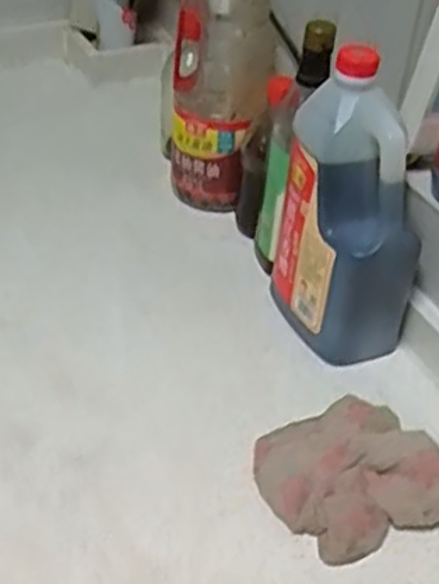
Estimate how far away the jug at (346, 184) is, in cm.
74.2
